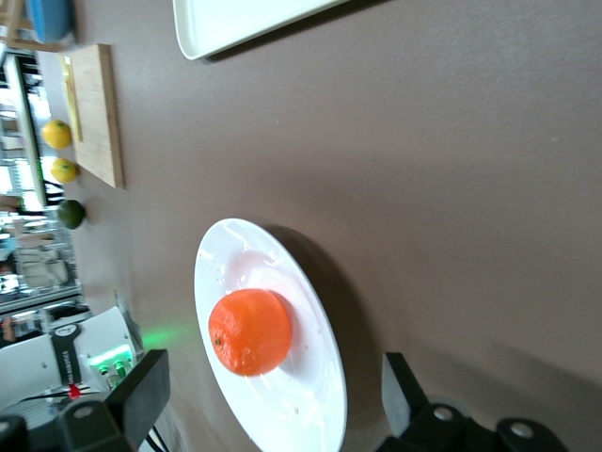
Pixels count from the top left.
Is the orange located at x=249, y=322's width under 95 millimetres? -> Yes.
Estimate how far the plate located at x=292, y=409 lies from the orange located at x=249, y=322 in the physical scene. No need to be exact. Write numbers in words. -> One hundred six millimetres.
distance from camera to the orange located at x=249, y=322? No need to be exact. Write numbers in words. -> Two hundred ninety millimetres.
Tell me how far into the scene the plate located at x=292, y=409 sits, measured from the camera. No need to be exact. Write numbers in words. -> Three hundred thirty-three millimetres.
How far does the wooden cutting board located at x=97, y=148 lie from the point of view of this shot? No need to be exact. Write numbers in words. -> Seven hundred six millimetres.
